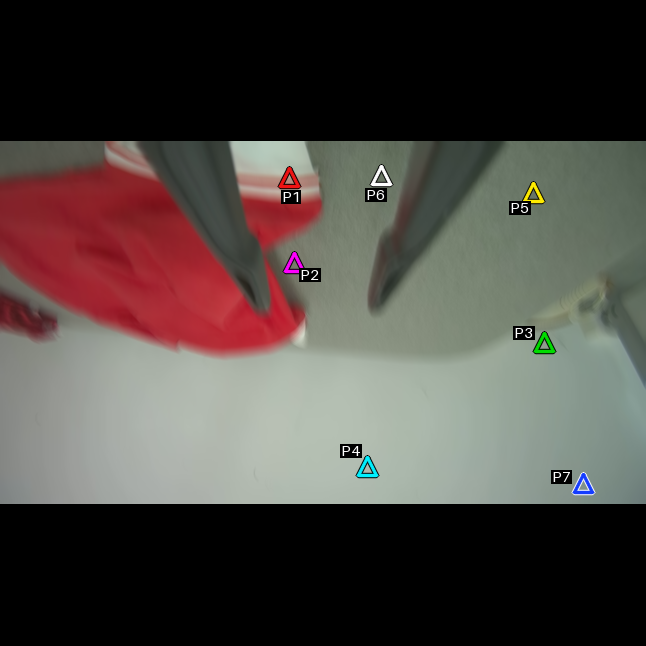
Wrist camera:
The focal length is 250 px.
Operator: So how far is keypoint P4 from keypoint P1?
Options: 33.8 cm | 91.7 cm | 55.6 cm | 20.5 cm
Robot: 55.6 cm
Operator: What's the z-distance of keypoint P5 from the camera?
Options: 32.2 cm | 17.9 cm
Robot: 17.9 cm
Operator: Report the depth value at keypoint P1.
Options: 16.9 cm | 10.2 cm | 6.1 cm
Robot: 16.9 cm
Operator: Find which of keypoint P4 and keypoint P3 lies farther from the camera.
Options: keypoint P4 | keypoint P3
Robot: keypoint P3
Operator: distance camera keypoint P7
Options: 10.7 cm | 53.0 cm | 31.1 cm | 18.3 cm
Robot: 53.0 cm
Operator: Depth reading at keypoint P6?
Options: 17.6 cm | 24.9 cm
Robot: 17.6 cm
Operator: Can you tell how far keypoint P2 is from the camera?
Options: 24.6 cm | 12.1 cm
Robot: 24.6 cm
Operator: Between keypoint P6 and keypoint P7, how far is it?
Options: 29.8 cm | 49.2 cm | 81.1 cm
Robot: 81.1 cm
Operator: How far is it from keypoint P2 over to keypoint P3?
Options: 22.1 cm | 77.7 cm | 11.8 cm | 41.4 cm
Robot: 77.7 cm
